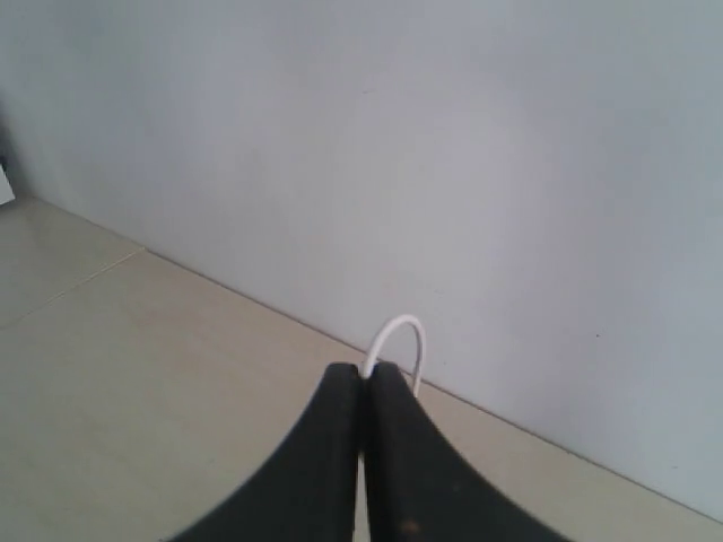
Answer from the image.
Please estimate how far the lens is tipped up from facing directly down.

55 degrees

